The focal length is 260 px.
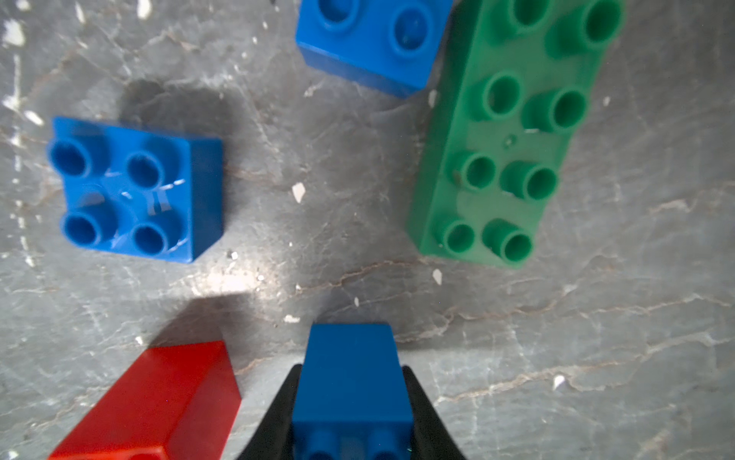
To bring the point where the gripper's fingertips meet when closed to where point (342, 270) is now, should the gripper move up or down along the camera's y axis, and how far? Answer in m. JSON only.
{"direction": "up", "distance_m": 0.037}

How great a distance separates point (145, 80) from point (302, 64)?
46 mm

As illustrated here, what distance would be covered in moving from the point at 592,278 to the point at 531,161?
6.8 centimetres

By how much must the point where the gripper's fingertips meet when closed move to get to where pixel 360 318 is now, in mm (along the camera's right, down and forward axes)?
(2, -18, 8)

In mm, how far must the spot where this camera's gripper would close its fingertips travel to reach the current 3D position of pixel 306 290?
35

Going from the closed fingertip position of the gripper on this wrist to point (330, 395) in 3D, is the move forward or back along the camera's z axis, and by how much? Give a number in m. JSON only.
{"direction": "back", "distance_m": 0.023}

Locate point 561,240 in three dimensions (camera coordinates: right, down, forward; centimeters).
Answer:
(7.7, 0.3, 9.5)

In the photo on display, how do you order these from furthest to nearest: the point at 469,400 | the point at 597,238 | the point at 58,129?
the point at 469,400, the point at 597,238, the point at 58,129

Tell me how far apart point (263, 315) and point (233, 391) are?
3.6 centimetres

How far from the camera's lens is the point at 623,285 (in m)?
0.10

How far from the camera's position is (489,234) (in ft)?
0.23

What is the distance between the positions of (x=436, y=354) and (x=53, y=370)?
0.524 feet

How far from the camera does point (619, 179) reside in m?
0.09

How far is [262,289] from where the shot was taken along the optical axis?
3.84 inches

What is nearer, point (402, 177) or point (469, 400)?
point (402, 177)

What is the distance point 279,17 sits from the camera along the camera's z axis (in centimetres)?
7.1

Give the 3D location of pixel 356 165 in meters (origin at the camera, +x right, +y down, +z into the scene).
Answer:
(0.001, -0.020, 0.084)

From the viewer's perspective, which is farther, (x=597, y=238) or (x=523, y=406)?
(x=523, y=406)

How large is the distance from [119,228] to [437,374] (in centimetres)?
12.4

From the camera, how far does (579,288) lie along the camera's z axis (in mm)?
102

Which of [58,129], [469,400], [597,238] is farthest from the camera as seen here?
[469,400]

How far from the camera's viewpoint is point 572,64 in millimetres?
60

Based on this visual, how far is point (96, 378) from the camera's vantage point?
0.11m

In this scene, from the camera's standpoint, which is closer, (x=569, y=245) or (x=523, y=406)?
(x=569, y=245)

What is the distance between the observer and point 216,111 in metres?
0.08

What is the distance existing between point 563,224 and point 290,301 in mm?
104

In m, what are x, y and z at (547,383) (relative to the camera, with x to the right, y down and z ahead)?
(0.088, 0.065, 0.117)
